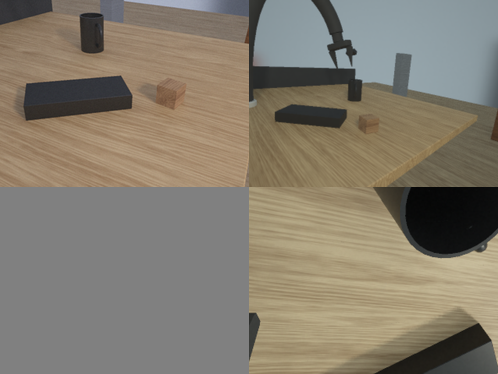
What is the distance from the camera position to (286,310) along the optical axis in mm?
308

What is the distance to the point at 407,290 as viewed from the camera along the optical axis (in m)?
0.333

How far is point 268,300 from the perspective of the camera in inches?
11.58

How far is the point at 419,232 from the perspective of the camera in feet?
0.612

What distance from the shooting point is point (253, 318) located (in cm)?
10.2
